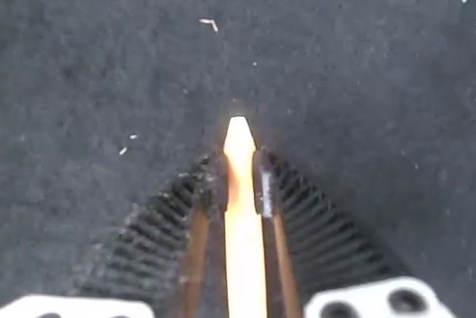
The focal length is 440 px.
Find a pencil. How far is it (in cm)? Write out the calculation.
Location: (241, 137)
Opposite edges: (224, 230), (262, 228)
Size in the image = sqrt((262 - 224)^2 + (230 - 228)^2) = 38 px
Physical size ≈ 1.1 cm
Distance from the camera = focal length * physical size / size in the image = 440 * 1.1 / 38 = 12.7 cm
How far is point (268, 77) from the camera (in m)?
0.12
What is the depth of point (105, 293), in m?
0.08
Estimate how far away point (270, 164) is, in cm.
11.9
